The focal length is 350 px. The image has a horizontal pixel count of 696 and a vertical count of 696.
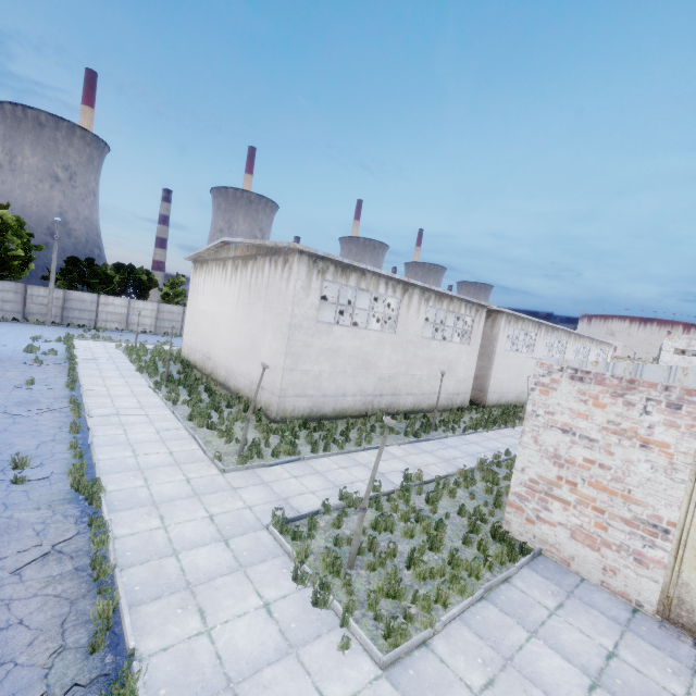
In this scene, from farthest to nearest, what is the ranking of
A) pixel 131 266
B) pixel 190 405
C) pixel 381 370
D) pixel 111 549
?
pixel 131 266
pixel 381 370
pixel 190 405
pixel 111 549

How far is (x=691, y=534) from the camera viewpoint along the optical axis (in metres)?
7.12

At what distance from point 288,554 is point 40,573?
4372 millimetres

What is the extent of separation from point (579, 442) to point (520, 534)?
10.2 feet

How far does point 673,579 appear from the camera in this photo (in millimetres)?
7270

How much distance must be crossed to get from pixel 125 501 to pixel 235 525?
2807 millimetres

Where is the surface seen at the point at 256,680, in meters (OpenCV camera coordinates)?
(-1.30, 4.70, 4.93)

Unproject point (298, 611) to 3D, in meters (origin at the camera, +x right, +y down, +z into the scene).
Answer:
(-0.88, 4.68, 6.17)

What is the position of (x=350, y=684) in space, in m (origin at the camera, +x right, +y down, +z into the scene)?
(0.04, 4.91, 5.08)

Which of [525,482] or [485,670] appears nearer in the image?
[485,670]

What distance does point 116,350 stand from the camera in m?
27.5

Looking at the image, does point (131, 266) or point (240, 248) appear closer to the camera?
point (240, 248)

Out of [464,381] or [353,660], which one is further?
[464,381]

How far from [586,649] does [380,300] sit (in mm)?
29801

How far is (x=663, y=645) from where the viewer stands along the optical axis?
6.76 meters

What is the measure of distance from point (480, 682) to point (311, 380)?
41.4 feet

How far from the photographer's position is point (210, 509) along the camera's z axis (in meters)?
8.75

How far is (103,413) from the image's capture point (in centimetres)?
1384

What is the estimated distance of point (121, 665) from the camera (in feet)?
15.9

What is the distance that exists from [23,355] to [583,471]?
2874 centimetres

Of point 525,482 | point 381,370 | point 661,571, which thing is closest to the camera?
point 661,571

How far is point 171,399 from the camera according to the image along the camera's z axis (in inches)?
659

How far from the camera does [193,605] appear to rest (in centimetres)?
596
